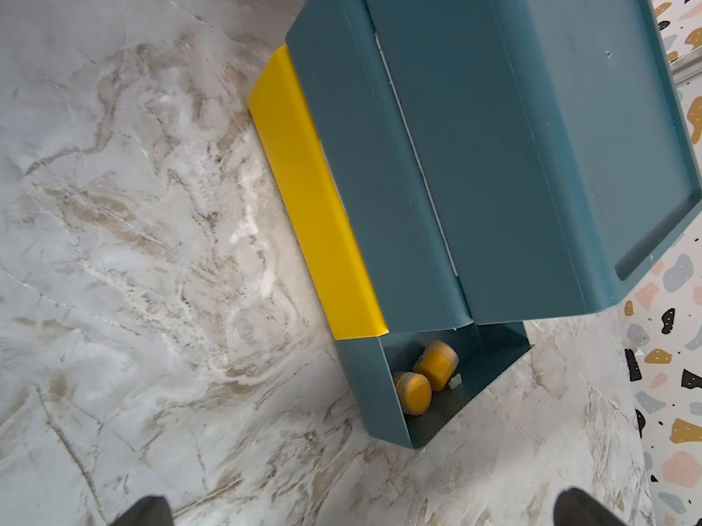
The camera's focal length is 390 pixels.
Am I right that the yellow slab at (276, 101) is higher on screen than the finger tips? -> Yes.
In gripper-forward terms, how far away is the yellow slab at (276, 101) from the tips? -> The yellow slab at (276, 101): 0.250 meters.
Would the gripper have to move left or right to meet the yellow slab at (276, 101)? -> Left.
